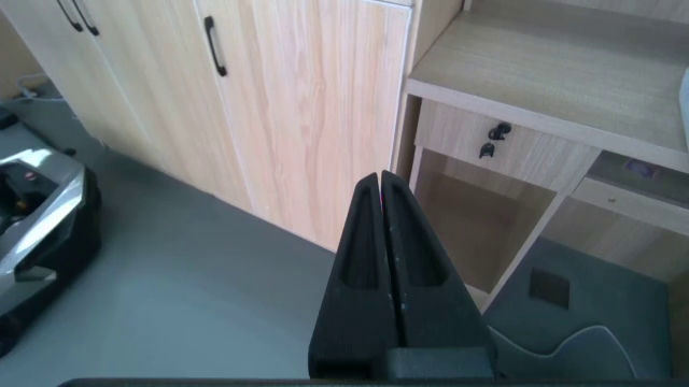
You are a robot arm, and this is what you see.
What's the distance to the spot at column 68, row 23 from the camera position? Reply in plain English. The distance between the lens and the spot at column 68, row 23 is 900 mm.
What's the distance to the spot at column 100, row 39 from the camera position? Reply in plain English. The distance between the lens and the spot at column 100, row 39 is 886 mm.
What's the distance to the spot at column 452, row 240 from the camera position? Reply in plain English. The distance between the lens and the spot at column 452, row 240 is 1046 mm.
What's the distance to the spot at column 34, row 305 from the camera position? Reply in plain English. The distance between the lens and the spot at column 34, row 305 is 983 mm.
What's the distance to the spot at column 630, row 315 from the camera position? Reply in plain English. The distance between the lens and the spot at column 630, row 315 is 1042 mm.
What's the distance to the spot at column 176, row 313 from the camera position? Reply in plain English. The distance between the lens and the spot at column 176, row 313 is 997 mm.
